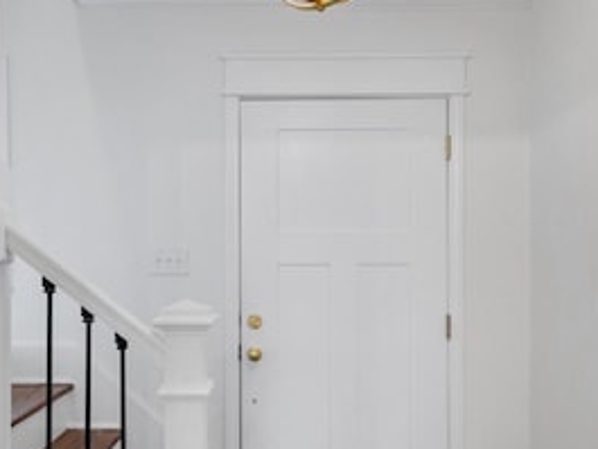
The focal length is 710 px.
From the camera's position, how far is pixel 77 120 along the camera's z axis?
312 centimetres

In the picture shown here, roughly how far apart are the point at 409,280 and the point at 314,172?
0.63 m

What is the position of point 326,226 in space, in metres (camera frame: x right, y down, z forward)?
(0.11, 0.01, 3.15)

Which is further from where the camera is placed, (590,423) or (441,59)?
(441,59)

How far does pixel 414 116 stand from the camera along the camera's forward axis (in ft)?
10.5

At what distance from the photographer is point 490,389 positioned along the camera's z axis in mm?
3149

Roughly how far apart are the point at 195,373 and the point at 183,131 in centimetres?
160

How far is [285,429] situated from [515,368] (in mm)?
1048

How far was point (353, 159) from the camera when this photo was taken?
3170 millimetres

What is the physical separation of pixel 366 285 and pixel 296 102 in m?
0.86

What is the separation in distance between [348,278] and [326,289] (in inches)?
4.4

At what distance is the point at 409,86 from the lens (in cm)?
318

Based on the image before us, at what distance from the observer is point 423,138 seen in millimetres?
3197

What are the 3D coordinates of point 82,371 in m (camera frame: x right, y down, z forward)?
(-0.96, 0.65, 3.07)

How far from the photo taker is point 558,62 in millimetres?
2900

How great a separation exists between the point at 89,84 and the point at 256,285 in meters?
1.16

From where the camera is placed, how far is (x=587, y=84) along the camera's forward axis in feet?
8.56

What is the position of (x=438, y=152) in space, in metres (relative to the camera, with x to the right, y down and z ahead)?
(0.61, -0.31, 3.20)

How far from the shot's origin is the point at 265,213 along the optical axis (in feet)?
10.3

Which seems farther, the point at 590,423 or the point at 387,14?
the point at 387,14
